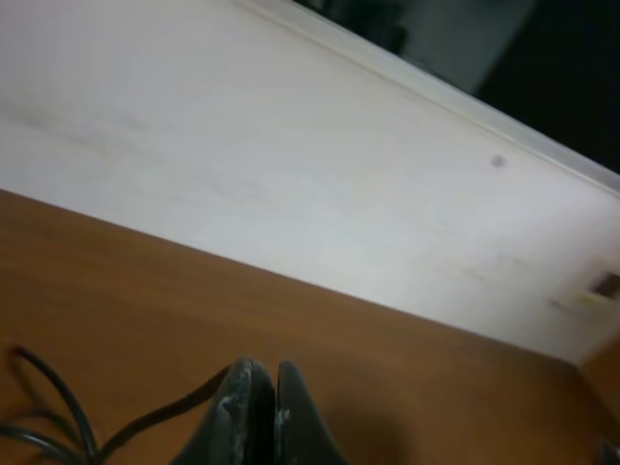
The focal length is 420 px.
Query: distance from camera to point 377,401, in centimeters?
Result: 61.4cm or so.
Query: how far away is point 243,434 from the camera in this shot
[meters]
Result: It's roughly 0.062m from the lens.
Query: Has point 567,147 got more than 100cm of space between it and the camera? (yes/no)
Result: no
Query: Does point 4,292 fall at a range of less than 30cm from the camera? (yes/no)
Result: no
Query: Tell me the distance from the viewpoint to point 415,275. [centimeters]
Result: 79.4cm.
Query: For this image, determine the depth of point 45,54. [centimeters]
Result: It's about 48.1cm away.
